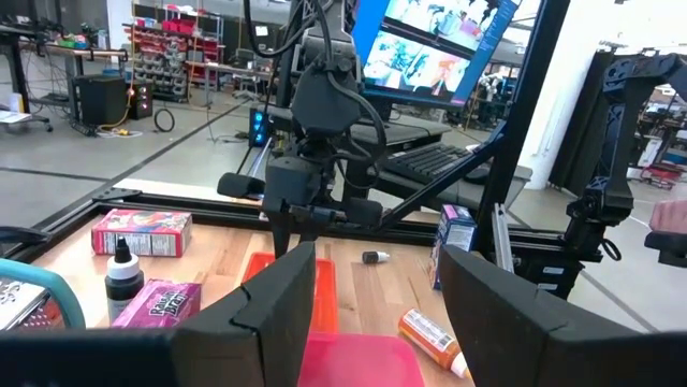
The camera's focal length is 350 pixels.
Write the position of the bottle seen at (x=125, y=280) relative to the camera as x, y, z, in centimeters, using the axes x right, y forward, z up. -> -22.1, 34.3, -8.2
